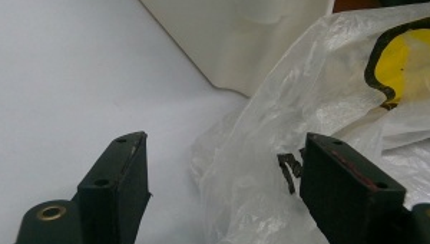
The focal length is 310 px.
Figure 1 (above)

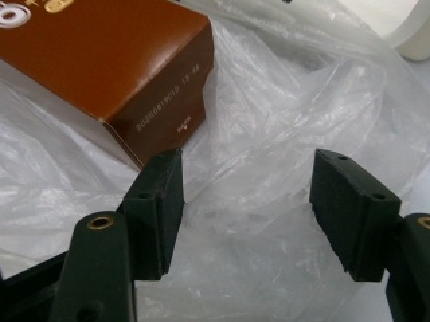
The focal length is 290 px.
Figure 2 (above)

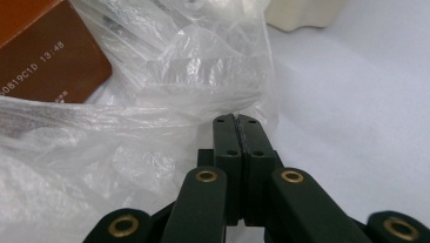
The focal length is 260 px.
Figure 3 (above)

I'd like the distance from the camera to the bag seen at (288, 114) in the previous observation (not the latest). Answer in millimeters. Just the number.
123
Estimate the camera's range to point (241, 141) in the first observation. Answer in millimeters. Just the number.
99
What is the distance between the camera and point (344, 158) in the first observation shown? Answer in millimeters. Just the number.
81
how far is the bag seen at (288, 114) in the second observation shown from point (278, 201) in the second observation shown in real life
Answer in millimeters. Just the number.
41
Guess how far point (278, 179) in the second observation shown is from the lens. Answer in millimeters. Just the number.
108
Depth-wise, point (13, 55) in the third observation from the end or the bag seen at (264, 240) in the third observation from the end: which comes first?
bag seen at (264, 240) in the third observation from the end
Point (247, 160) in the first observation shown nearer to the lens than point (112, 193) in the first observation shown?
No.
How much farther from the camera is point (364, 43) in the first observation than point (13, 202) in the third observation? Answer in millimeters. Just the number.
53
